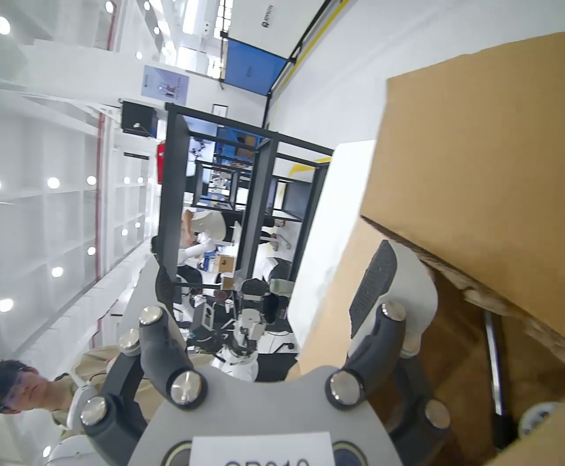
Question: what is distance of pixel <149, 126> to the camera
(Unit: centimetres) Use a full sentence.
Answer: Looking through the camera, pixel <149, 126> is about 276.2 centimetres away.

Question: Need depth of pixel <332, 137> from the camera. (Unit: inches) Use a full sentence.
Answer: The range from the camera to pixel <332, 137> is 70.8 inches.

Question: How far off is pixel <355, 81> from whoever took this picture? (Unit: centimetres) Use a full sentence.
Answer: The range from the camera to pixel <355, 81> is 158.6 centimetres.

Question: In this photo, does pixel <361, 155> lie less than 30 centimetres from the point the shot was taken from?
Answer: no

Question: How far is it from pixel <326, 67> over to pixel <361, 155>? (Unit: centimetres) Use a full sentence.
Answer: The distance of pixel <326, 67> from pixel <361, 155> is about 225.4 centimetres.

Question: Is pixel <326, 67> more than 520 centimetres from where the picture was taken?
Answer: no

